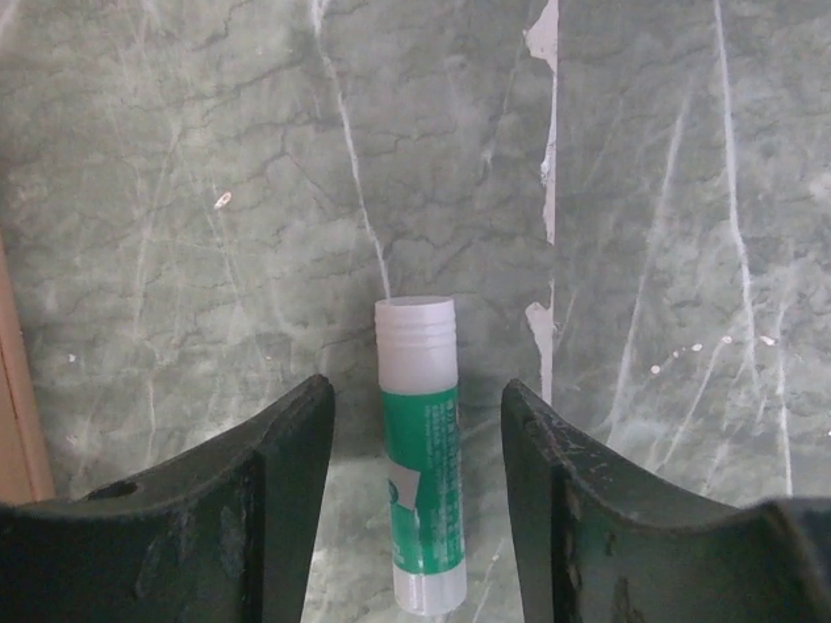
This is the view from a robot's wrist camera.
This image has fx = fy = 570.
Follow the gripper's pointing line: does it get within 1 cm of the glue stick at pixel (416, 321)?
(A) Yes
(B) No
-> B
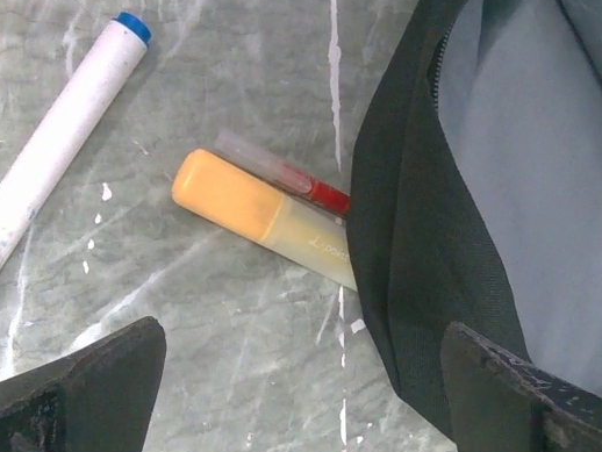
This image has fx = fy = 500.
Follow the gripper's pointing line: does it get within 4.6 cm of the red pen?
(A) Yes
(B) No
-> A
